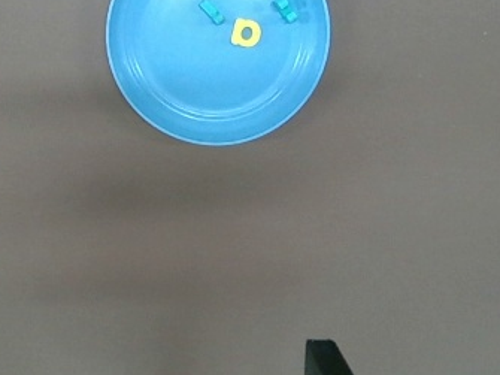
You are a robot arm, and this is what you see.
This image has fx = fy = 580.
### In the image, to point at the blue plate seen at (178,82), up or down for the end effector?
up

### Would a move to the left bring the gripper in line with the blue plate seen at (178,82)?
nope

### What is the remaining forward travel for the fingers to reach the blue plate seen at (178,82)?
38.5 centimeters

